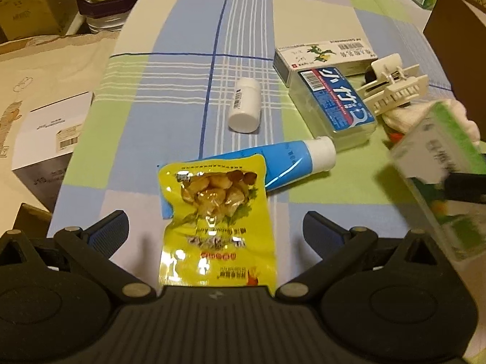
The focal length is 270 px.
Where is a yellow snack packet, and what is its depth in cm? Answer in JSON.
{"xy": [219, 244], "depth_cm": 17.0}
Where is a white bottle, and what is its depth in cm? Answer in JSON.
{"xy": [244, 105], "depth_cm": 22.3}
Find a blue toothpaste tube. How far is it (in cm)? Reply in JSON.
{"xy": [295, 157], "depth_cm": 19.9}
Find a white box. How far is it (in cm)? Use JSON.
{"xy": [49, 135], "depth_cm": 32.8}
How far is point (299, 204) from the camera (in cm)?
20.3
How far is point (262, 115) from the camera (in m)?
0.252
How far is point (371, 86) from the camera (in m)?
0.236
